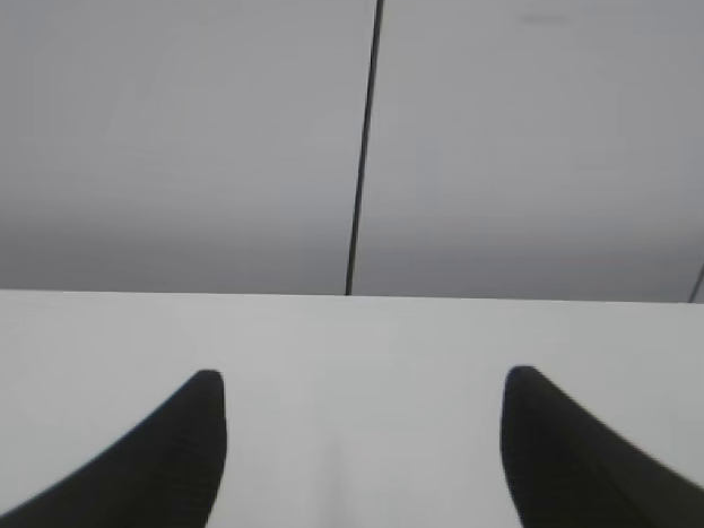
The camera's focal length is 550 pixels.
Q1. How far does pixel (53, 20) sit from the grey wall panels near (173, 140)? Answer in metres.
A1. Best guess: 0.125 m.

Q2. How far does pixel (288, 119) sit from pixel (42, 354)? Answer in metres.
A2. Best guess: 0.263 m.

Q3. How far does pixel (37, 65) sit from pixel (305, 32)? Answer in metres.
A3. Best guess: 0.218 m.

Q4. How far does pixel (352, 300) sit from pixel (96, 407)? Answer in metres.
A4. Best guess: 0.200 m.

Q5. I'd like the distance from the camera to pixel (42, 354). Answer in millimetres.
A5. 364 mm, roughly.

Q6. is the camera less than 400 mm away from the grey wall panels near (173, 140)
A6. no

